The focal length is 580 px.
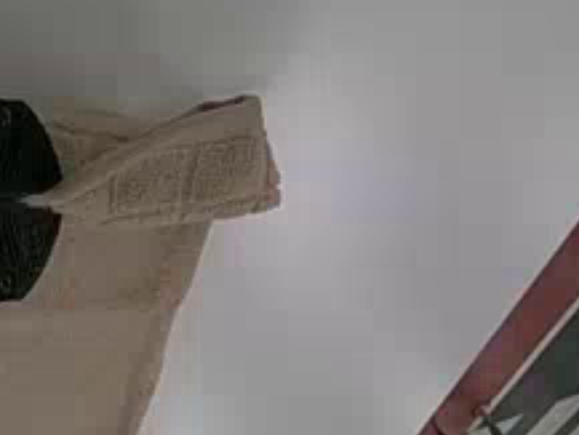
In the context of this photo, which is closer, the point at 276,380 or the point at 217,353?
the point at 217,353

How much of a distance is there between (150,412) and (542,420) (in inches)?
180.39

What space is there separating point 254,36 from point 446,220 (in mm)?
232

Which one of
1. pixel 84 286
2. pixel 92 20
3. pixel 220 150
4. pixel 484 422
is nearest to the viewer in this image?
pixel 92 20

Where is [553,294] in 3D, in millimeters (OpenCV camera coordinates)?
(1343, 394, 3035)

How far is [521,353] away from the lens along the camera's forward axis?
11.108 ft

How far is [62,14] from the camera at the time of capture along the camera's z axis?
0.210 meters

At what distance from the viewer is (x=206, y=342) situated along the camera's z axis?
391 mm

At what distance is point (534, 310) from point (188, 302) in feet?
10.003

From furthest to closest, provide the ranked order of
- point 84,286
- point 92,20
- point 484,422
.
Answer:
point 484,422
point 84,286
point 92,20

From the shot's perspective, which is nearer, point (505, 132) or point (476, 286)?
point (505, 132)

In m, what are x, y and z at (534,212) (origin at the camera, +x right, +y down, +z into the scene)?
(0.200, -0.005, 0.484)

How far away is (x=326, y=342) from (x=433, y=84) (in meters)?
0.229

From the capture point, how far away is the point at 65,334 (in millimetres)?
325

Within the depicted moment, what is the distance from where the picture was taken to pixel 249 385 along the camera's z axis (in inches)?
17.97

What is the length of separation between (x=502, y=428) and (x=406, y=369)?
3923 mm

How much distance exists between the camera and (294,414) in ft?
1.726

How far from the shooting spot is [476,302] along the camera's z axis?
1.799 feet

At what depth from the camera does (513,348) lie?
3.292 meters

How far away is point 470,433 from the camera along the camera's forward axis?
389.9 cm

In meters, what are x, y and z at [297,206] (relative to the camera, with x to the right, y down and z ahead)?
(0.004, -0.006, 0.344)

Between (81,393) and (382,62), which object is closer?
(382,62)

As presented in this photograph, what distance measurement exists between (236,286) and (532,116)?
0.228 metres
